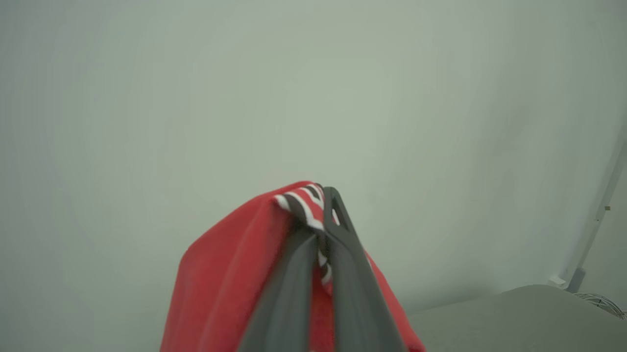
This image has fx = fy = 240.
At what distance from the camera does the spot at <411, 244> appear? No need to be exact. 23 inches
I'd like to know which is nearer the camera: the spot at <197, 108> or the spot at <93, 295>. The spot at <197, 108>
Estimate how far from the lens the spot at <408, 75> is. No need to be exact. 15 inches
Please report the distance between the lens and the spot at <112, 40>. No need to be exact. 12 inches
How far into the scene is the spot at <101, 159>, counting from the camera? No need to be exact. 14 inches
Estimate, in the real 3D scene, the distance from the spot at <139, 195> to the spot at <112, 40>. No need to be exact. 9 inches
